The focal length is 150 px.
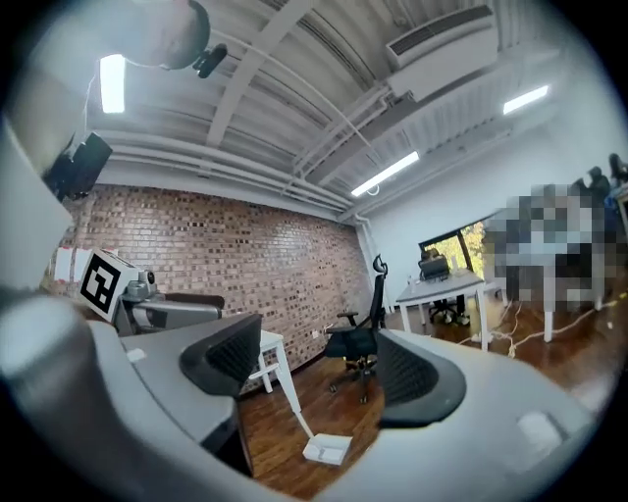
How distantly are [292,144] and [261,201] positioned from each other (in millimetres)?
934

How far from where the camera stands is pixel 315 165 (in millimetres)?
1878

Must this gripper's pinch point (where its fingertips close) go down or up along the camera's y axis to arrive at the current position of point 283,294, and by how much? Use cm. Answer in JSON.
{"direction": "down", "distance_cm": 57.6}

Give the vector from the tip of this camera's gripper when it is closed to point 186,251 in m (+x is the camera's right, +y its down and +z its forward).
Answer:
(-1.281, 0.002, 1.108)

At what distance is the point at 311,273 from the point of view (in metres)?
2.31

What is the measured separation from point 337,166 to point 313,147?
48.0cm

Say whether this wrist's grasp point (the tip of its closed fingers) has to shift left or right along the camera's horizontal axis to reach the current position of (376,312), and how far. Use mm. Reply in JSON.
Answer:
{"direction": "right", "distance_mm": 496}

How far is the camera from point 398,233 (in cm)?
317.6

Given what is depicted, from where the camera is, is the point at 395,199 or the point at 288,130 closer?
the point at 288,130

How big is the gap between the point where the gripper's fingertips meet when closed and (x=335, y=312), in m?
2.54

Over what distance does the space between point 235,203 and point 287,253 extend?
0.99 m

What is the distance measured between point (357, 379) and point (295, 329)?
0.95 m

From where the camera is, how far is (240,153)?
67.71 inches

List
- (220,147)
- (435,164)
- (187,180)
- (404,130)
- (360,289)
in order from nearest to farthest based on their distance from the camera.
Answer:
(187,180), (220,147), (404,130), (435,164), (360,289)

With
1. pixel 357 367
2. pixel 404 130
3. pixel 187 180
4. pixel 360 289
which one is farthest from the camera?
pixel 360 289

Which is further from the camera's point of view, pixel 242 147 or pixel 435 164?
pixel 435 164

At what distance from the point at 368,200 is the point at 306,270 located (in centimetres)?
196.0

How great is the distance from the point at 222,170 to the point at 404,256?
3681mm

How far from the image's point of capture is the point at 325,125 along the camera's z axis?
1645 mm

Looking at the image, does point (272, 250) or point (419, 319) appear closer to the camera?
point (272, 250)

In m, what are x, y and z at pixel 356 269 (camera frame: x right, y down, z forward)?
(0.951, 0.531, 3.317)

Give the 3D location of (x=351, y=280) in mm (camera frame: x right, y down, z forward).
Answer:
(766, 733, 3022)

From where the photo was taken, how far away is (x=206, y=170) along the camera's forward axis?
1.44 meters

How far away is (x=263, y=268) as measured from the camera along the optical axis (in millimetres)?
1778

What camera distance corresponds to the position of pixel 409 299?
1207 millimetres

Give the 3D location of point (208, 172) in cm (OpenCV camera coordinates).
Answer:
(-122.2, -84.8, 137.8)

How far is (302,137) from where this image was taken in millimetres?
1757
